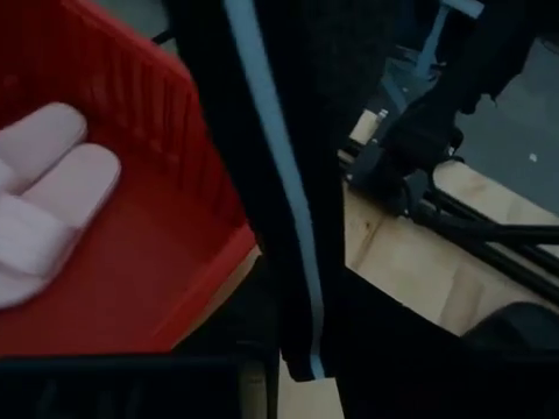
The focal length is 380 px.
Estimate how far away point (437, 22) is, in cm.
148.4
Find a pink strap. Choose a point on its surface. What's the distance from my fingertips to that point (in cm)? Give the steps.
Where the fingertips would meet: at (301, 279), depth ≈ 11.0 cm
Pink strap: at (22, 236), depth ≈ 41.8 cm
Ahead = object depth - fingertip depth = 41.8 - 11.0 = 30.8 cm
Right of the fingertips ≈ -28.3 cm
Down from the fingertips ≈ 0.7 cm
Distance = sqrt(ahead^2 + right^2 + down^2) = sqrt(30.8^2 + (-28.3)^2 + 0.7^2) = 41.8 cm
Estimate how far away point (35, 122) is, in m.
0.508
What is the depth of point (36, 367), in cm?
3.5
